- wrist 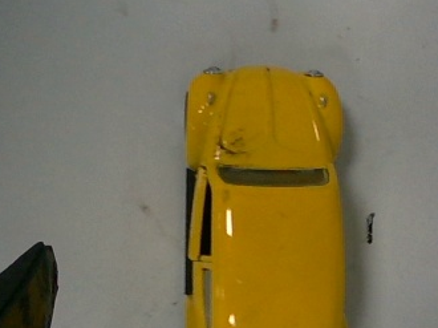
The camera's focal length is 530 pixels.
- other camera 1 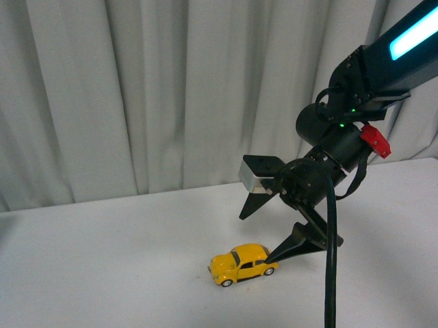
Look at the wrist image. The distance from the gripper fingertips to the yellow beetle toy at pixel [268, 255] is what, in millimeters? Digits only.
35
